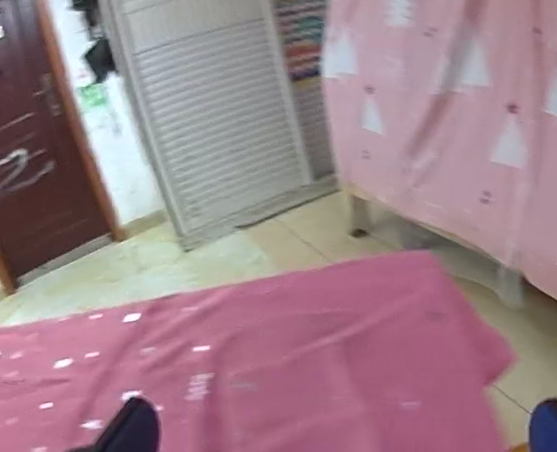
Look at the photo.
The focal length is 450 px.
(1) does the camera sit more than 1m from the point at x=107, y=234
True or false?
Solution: true
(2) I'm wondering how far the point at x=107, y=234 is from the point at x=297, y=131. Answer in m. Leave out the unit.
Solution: 1.38
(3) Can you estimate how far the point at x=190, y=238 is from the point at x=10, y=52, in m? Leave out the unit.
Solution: 1.64
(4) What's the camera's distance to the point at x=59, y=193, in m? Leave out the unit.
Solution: 2.60
